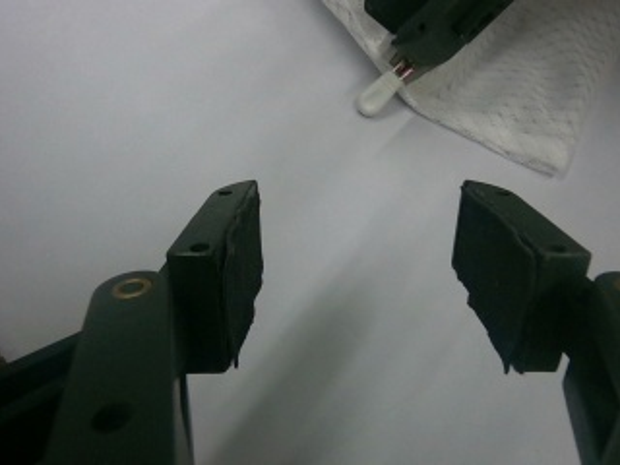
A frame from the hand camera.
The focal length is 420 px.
range to the spot at (x=512, y=262) ... 3 inches
farther from camera (the spot at (x=181, y=338) vs the spot at (x=388, y=24)) ... the spot at (x=388, y=24)
distance from the spot at (x=388, y=24) to the spot at (x=512, y=262) ... 5 inches
the spot at (x=177, y=144) z-depth ... 6 inches
the spot at (x=415, y=196) compared to the spot at (x=4, y=336), nearer ... the spot at (x=4, y=336)
camera-to-spot at (x=204, y=413) distance ... 5 inches
